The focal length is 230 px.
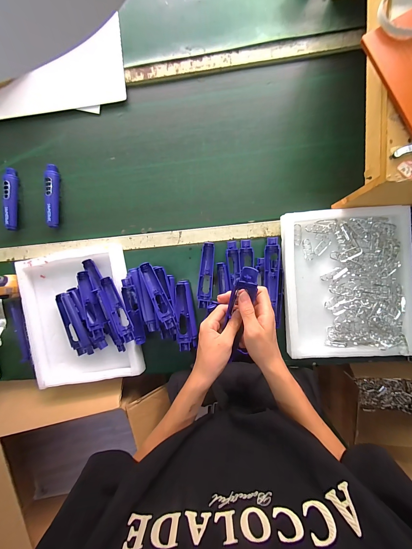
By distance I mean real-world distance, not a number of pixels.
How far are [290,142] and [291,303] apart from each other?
406mm

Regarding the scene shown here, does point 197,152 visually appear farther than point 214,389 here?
Yes

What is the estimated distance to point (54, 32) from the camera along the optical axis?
59.1 centimetres

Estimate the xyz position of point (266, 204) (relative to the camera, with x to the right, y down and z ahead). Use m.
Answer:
(0.160, -0.186, 0.600)

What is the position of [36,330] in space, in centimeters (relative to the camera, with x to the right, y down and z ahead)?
(-47.8, 15.9, 63.6)

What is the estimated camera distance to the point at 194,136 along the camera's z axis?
24.10 inches

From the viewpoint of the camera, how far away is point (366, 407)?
100.4 cm

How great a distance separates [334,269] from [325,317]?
121 mm

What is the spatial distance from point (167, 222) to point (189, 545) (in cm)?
58.9

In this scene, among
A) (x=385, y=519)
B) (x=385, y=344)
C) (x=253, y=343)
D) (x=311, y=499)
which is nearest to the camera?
(x=385, y=519)

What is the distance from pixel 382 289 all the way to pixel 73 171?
34.20 inches

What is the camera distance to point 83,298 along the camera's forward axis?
0.589 meters

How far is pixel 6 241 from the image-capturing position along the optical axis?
67.0cm

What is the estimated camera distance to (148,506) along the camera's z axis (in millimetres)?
259

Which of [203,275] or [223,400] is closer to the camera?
[223,400]

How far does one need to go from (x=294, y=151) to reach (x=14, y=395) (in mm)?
1100

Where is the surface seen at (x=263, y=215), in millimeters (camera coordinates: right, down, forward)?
(154, -159, 609)

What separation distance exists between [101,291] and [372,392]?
46.83 inches

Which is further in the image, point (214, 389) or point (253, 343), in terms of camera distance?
point (214, 389)

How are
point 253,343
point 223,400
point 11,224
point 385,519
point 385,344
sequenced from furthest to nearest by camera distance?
point 11,224 > point 385,344 > point 223,400 > point 253,343 > point 385,519

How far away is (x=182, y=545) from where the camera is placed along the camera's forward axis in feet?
0.713

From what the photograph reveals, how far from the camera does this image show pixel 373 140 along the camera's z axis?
0.411m

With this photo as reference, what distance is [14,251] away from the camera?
26.74 inches
